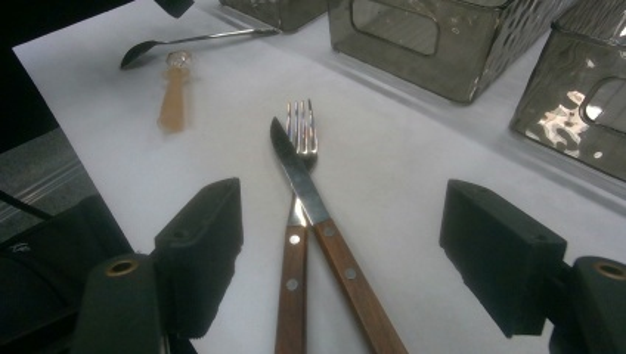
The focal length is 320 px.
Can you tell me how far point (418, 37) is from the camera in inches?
9.40

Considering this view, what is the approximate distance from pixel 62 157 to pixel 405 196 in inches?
57.61

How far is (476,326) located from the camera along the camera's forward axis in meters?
0.15

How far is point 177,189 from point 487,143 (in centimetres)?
22.4

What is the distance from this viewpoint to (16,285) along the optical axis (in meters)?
0.25

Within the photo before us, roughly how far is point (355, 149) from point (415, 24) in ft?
0.33

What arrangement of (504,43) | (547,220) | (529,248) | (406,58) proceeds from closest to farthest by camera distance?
1. (529,248)
2. (547,220)
3. (504,43)
4. (406,58)

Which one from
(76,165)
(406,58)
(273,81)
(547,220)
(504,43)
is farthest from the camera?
(76,165)

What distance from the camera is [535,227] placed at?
0.07 m

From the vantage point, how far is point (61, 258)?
0.964ft

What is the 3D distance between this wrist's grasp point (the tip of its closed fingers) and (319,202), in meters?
0.09

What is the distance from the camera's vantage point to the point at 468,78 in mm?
231

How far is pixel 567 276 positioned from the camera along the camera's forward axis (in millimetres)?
65

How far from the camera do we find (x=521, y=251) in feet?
0.22

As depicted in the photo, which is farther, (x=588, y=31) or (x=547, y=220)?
(x=588, y=31)

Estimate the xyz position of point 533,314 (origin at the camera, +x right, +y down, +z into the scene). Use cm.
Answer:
(4.9, 3.0, 7.0)

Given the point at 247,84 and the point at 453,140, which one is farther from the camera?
the point at 247,84

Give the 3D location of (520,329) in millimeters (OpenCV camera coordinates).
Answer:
(47, 34, 72)

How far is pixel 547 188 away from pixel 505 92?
95 millimetres

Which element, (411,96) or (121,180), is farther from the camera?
(411,96)

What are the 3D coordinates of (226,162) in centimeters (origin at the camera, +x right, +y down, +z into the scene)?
(-6.5, -1.1, 24.4)

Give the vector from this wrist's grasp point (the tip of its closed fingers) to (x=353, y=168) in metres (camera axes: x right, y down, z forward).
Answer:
(0.020, -0.012, 0.113)

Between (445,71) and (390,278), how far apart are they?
0.522 ft

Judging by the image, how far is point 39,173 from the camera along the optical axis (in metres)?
1.20

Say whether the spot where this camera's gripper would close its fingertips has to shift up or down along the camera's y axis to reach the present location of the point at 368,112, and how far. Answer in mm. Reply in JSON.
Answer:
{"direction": "up", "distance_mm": 59}

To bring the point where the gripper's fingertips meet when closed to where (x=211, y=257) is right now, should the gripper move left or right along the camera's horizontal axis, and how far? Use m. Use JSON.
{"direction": "left", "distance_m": 0.033}

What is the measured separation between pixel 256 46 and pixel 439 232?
0.27 metres
